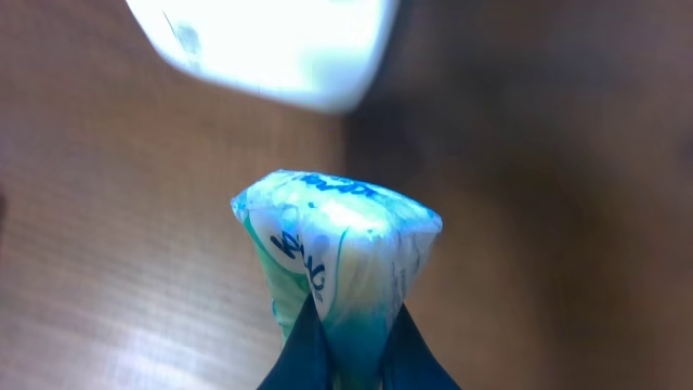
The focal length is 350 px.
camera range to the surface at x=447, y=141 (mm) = 180
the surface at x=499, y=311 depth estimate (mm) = 190
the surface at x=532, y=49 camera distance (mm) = 182
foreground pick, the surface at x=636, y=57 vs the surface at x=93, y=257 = surface at x=93, y=257
